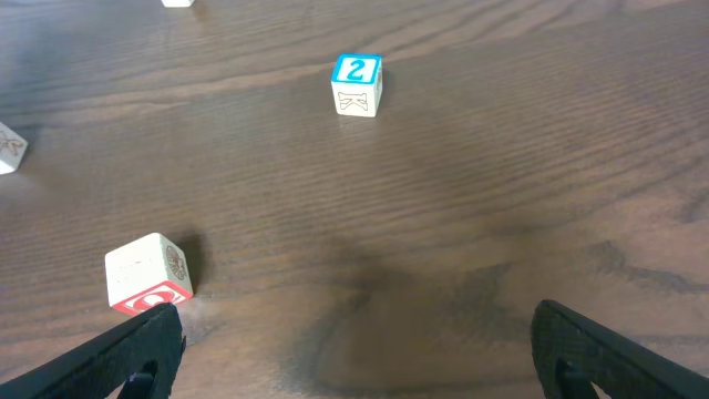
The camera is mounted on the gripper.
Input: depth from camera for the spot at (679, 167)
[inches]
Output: The spot at (679, 167) is at a depth of 8.3 in.
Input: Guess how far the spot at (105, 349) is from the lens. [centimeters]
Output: Relative to the camera, the spot at (105, 349) sits at a depth of 7.1 cm.
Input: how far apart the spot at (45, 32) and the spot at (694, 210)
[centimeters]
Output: The distance from the spot at (45, 32) to the spot at (694, 210) is 55.9 cm.
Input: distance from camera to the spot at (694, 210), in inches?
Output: The depth of the spot at (694, 210) is 7.7 in.
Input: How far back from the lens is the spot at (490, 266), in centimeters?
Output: The spot at (490, 266) is at a depth of 19.2 cm.
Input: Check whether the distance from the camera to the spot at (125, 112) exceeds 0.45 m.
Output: no
